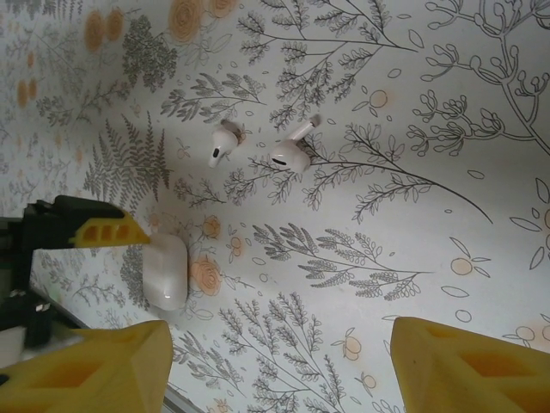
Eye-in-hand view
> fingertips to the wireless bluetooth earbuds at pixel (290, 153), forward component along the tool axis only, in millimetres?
114
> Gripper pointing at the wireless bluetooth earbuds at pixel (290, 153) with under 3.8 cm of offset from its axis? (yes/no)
Yes.
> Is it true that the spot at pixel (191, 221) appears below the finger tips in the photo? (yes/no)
No.
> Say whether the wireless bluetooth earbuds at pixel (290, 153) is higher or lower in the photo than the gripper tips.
Higher.
